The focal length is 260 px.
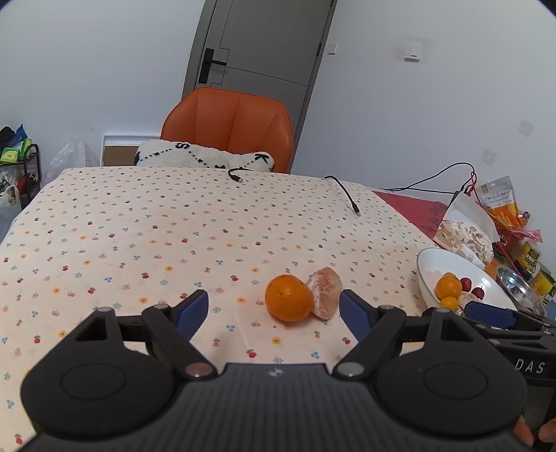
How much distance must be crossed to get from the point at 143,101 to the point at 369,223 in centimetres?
151.9

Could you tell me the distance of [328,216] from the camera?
432mm

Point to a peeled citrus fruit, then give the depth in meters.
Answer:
(325, 293), 0.238 meters

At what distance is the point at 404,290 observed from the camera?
30.3 centimetres

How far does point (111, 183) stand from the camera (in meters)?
0.362

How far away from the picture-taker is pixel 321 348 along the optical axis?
0.665ft

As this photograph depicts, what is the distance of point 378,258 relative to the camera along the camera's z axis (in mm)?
356

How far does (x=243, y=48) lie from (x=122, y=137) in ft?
3.127

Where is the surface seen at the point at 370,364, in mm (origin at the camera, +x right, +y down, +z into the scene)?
(26, 37, 62)

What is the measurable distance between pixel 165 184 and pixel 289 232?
0.221 meters

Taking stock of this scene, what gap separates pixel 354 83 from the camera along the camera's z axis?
1279 millimetres

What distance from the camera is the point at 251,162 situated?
82.6 centimetres

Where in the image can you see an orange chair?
(228,134)

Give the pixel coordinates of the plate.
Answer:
[427, 269]

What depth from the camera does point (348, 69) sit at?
4.298 feet

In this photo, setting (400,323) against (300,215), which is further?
(300,215)

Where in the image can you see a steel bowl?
[520,290]

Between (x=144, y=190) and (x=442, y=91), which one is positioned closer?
(x=144, y=190)

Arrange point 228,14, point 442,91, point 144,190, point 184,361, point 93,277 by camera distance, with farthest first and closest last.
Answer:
point 228,14 → point 442,91 → point 144,190 → point 93,277 → point 184,361

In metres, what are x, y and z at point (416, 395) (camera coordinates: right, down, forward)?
(0.033, 0.038, 0.045)

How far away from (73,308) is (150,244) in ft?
0.384
